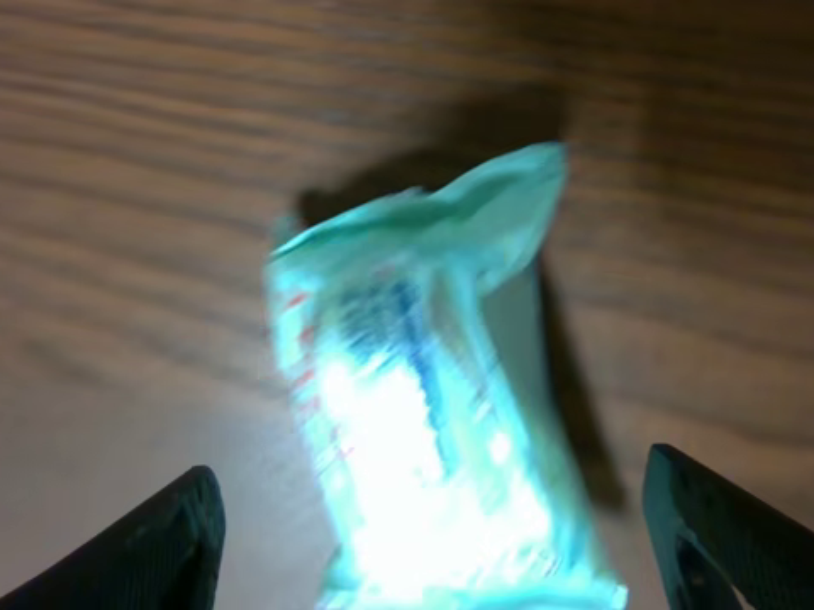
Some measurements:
Check the distance from my fingertips to the green packet. (Unit: cm)
Answer: The fingertips are 4.0cm from the green packet.
